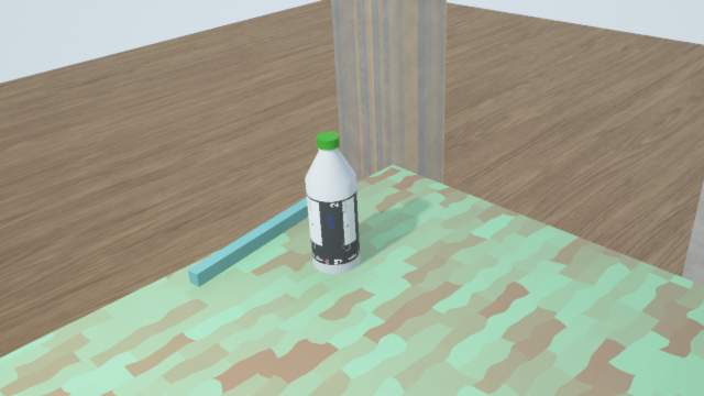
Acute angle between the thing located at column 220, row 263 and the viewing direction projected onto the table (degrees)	40°
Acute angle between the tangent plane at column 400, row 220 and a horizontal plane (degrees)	0°
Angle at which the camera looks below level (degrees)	29°
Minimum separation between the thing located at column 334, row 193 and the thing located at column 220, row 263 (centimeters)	8 centimetres
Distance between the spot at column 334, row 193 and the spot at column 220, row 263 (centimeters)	20 centimetres
